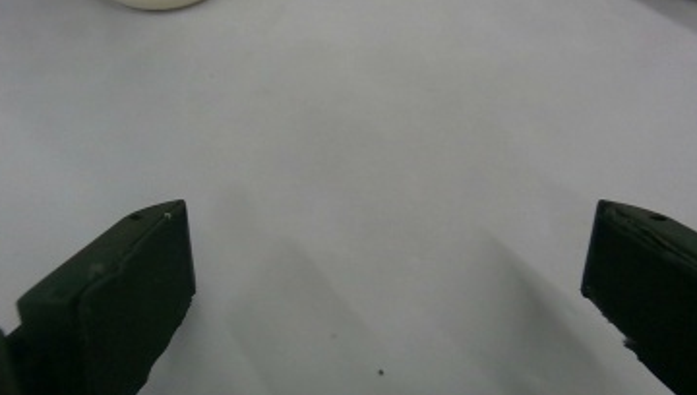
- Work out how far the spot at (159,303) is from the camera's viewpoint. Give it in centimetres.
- about 7.5 centimetres
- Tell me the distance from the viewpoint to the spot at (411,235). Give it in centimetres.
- about 11.9 centimetres
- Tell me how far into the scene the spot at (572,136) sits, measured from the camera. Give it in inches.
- about 5.3 inches
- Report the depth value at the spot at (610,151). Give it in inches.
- about 5.2 inches
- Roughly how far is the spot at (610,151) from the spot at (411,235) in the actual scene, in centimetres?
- about 7.1 centimetres
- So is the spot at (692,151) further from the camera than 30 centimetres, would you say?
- no
